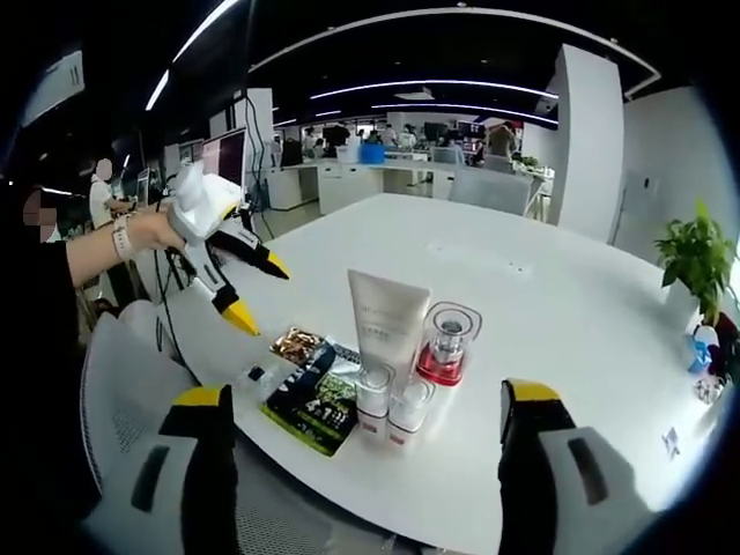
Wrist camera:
<question>the point at (x=267, y=230) vs the tube @ (x=385, y=318), which is further away</question>
<answer>The point at (x=267, y=230).</answer>
<question>Compute the depth of the point at (x=288, y=143) in camera coordinates.</question>
<answer>316cm.</answer>
<question>Tell me which of the point at (x=290, y=185) and the point at (x=204, y=302) is more distant from the lens.</question>
<answer>The point at (x=290, y=185).</answer>
